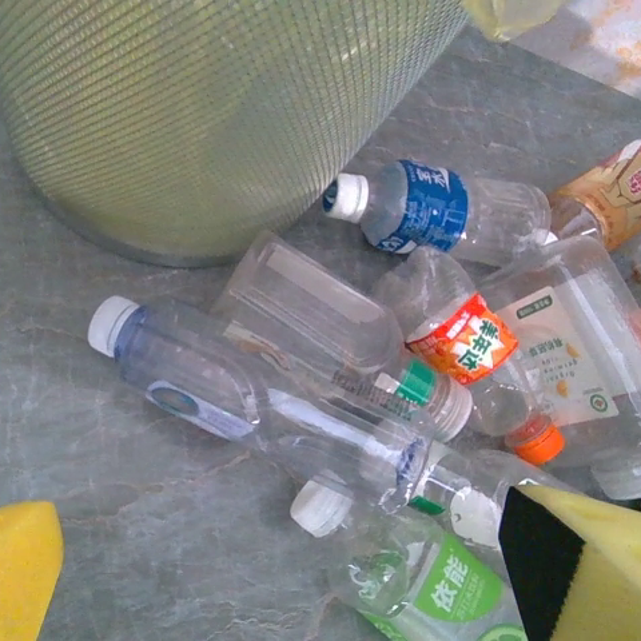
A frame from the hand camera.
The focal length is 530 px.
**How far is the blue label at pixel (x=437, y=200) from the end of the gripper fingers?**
approximately 0.294 m

